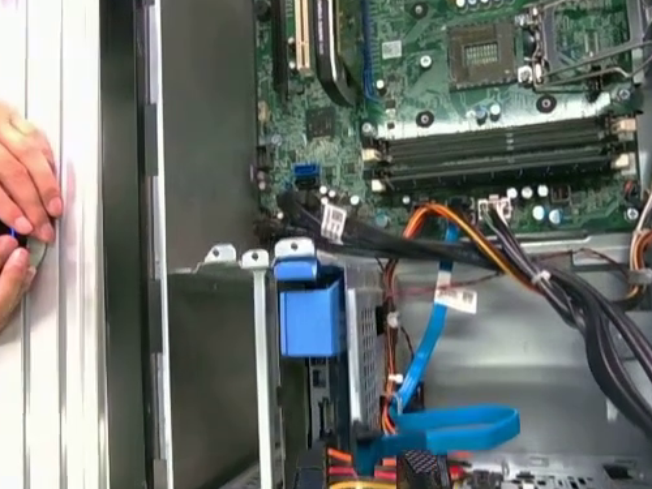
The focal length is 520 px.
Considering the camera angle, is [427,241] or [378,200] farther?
[378,200]

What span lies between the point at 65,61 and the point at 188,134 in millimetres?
282

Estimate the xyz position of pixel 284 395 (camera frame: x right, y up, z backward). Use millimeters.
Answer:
(-17, -64, -217)

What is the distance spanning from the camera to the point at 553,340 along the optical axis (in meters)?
0.329

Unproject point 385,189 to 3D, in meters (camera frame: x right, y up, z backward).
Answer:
(0.038, 0.035, -0.335)

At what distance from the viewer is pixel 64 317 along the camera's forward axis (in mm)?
443

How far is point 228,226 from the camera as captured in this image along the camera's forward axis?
320 millimetres

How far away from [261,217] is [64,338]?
0.220 metres

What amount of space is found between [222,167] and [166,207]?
9.3 cm

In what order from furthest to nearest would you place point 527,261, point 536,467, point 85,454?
point 85,454 → point 536,467 → point 527,261

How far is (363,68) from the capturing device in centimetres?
34.7

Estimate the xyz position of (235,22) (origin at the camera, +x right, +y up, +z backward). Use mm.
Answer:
(-61, 149, -355)

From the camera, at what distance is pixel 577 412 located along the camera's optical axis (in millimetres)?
320

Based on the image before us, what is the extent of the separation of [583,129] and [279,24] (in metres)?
0.216

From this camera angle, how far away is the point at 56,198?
0.448m

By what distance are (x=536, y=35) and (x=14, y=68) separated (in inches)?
17.58

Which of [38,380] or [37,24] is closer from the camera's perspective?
[38,380]

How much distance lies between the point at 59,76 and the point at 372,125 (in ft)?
0.976

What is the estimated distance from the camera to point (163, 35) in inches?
9.25

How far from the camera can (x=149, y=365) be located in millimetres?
217

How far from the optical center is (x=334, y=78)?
0.298 meters

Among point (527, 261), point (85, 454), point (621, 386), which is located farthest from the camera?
point (85, 454)

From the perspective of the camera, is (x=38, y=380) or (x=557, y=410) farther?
(x=38, y=380)
